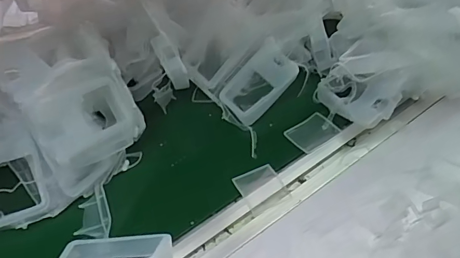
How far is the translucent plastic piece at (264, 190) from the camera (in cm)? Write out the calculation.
Opposite edges: (249, 171), (272, 207)
Actual span ≈ 4.3 cm
Apparent span = √((272 − 249)² + (207 − 171)²) = 43 px
Focal length ≈ 410 px
Distance = focal length × actual span ÷ apparent span = 410 × 4.3 ÷ 43 = 41.0 cm
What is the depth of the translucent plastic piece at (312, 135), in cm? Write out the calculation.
Opposite edges: (293, 144), (329, 120)
Actual span ≈ 5.0 cm
Apparent span = √((329 − 293)² + (144 − 120)²) = 43 px
Distance = focal length × actual span ÷ apparent span = 410 × 5.0 ÷ 43 = 47.7 cm
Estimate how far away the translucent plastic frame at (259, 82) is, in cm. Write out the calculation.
Opposite edges: (285, 56), (233, 113)
Actual span ≈ 9.5 cm
Apparent span = √((285 − 233)² + (113 − 56)²) = 77 px
Distance = focal length × actual span ÷ apparent span = 410 × 9.5 ÷ 77 = 50.6 cm
